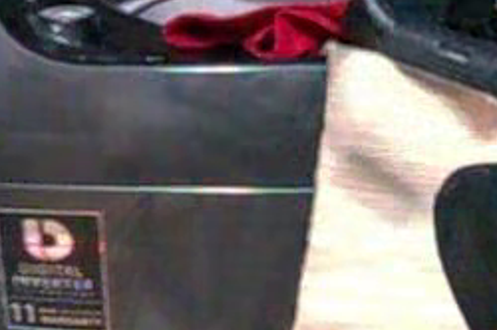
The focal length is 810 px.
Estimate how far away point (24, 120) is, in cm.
31.4
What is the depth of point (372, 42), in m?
0.284
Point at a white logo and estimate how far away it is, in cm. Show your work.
Position in the image: (48, 241)
Endpoints: (24, 240), (74, 240)
Apparent size = 74 - 24 = 50 px
Physical size ~ 2.1 cm
Distance from the camera = focal length * physical size / apparent size = 810 * 2.1 / 50 = 34.0 cm
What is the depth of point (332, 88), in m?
0.288
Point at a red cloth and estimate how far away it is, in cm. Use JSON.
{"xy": [287, 32], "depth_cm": 33.6}
